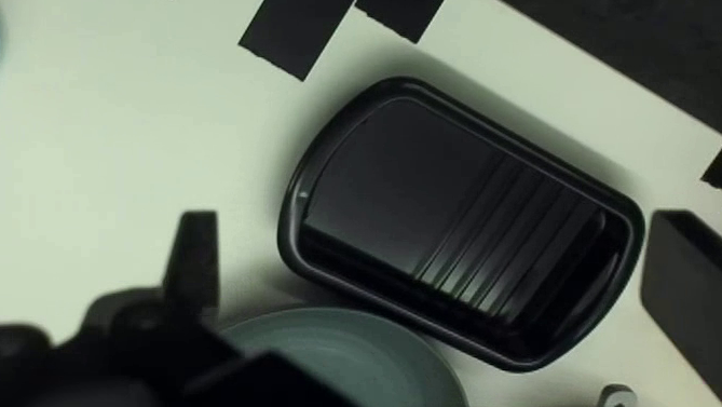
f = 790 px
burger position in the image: Burger not visible
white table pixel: (67, 177)
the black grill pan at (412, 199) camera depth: 55.5 centimetres
